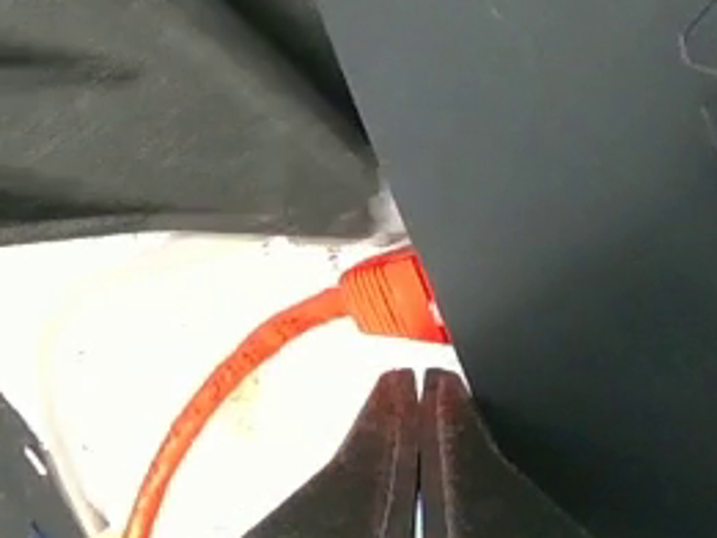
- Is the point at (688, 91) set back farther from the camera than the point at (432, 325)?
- Nope
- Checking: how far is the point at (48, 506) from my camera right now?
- Roughly 14.6 inches from the viewpoint.
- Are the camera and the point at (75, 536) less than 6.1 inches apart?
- Nope
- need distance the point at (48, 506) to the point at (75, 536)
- Roughly 0.6 inches in a straight line.
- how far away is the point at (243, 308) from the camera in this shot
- It's roughly 8.5 inches from the lens.
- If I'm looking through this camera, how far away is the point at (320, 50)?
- Roughly 5.4 inches from the viewpoint.
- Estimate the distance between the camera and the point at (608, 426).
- About 4.6 inches from the camera.
